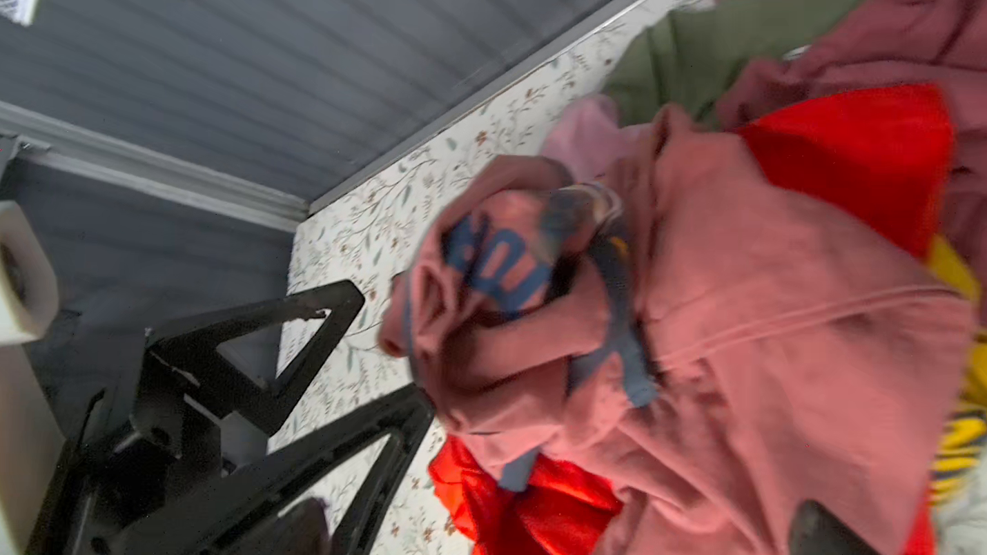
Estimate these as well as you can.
For alignment with the cloth at x=682, y=61, how much vertical motion in the tool frame does the gripper need?
A. down: 0.053 meters
B. up: 0.053 meters
=> B
What distance lies between the light pink garment at x=806, y=335 and the tips of the gripper?
A. 0.142 meters
B. 0.287 meters
C. 0.071 meters
=> A
Can you see if the yellow garment at x=981, y=413 is left of the fingertips?
A. No
B. Yes
=> A
What left-right shift would put the TCP in line with the cloth at x=682, y=61?
A. left: 0.103 meters
B. right: 0.103 meters
=> B
Is the cloth at x=682, y=61 still farther away than 0.7 meters along the line the tool tip is pointing?
A. Yes
B. No
=> B
